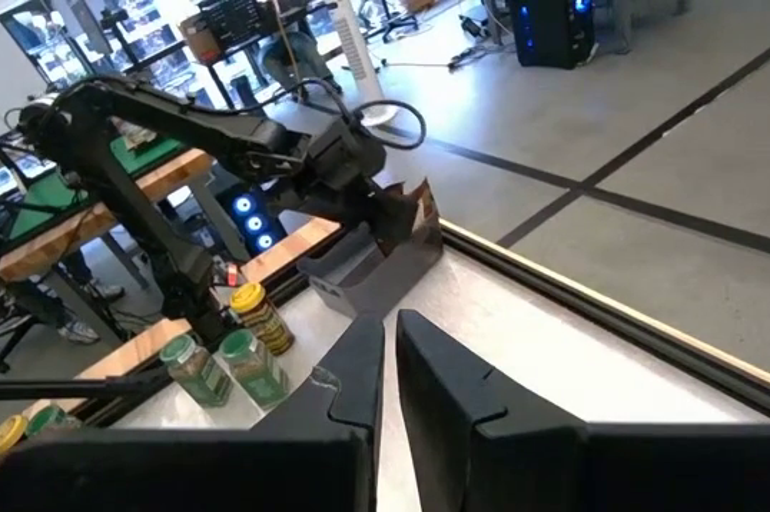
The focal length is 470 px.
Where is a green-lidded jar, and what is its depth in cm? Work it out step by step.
Location: (258, 372)
Edges: (239, 381), (270, 354)
Size in the image = sqrt((270 - 239)^2 + (381 - 354)^2) = 41 px
Physical size: about 4.9 cm
Distance = focal length * physical size / size in the image = 470 * 4.9 / 41 = 56.2 cm
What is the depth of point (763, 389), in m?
0.40
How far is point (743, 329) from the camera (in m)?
1.31
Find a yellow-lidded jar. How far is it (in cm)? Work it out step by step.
Location: (258, 313)
Edges: (240, 286), (281, 352)
Size in the image = sqrt((281 - 240)^2 + (352 - 286)^2) = 78 px
Physical size: about 11.2 cm
Distance = focal length * physical size / size in the image = 470 * 11.2 / 78 = 67.5 cm
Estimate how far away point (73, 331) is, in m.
2.46
